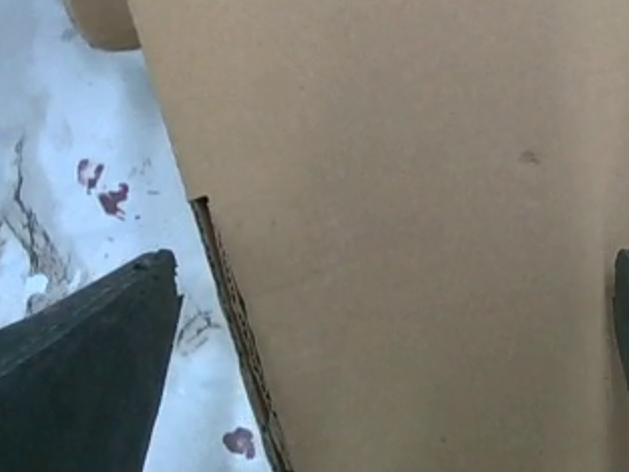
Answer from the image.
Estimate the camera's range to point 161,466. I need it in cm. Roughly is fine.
About 23 centimeters

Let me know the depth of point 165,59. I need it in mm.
About 170 millimeters

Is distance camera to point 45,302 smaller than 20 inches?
Yes

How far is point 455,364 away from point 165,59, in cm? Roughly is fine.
About 9 centimeters

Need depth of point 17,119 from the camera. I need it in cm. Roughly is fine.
About 25 centimeters

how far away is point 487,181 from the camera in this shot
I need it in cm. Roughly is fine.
About 15 centimeters

